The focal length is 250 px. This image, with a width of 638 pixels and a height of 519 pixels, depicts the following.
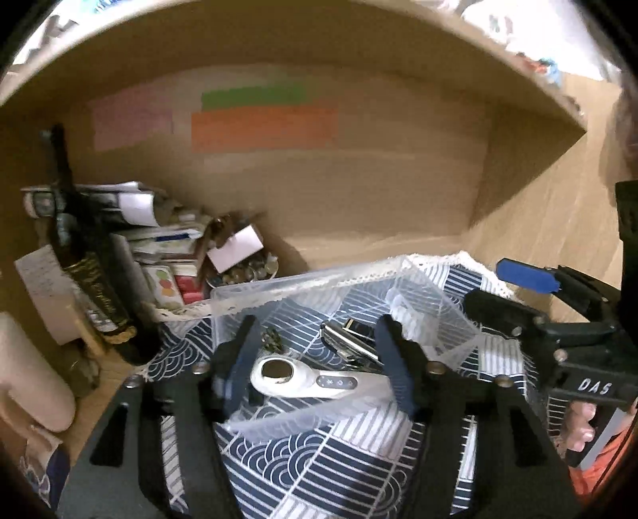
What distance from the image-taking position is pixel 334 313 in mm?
332

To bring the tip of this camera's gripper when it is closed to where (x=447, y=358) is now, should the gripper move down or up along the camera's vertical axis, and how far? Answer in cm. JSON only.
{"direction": "down", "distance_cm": 6.1}

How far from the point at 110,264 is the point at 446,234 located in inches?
22.09

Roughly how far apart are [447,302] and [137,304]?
36.9 cm

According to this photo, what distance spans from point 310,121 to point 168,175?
217mm

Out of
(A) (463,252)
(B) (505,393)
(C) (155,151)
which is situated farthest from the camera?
(A) (463,252)

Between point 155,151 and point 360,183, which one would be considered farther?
point 360,183

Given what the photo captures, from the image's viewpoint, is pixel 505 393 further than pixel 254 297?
No

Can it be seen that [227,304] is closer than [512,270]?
No

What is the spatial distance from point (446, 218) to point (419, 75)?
0.919 ft

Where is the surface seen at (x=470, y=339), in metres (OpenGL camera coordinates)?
(0.163, -0.087, -0.217)

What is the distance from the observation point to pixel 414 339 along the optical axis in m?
0.301

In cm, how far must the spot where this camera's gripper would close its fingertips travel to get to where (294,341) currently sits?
17.5

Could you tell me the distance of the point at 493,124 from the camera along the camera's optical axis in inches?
13.15

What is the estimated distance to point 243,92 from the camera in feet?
0.847

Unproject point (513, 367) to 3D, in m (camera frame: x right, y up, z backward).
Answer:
(0.274, -0.154, -0.237)

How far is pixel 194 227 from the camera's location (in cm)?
26.0

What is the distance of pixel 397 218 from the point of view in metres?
0.421

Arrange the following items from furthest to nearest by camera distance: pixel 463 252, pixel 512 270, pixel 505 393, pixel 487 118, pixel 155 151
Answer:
pixel 463 252
pixel 487 118
pixel 155 151
pixel 512 270
pixel 505 393

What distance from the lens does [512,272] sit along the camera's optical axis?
151 millimetres

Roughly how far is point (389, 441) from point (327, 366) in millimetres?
113

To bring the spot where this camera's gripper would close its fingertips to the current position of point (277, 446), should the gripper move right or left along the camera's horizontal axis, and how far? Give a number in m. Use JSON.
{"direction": "left", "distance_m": 0.039}

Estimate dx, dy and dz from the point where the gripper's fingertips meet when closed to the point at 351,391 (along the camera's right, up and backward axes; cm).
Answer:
(3.2, -9.9, -8.8)

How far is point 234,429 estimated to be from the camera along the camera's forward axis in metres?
0.133

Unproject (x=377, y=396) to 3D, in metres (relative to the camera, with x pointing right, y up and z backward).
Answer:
(0.052, -0.121, -0.187)

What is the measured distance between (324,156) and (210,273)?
229mm

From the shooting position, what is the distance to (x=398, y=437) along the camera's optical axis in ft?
0.613
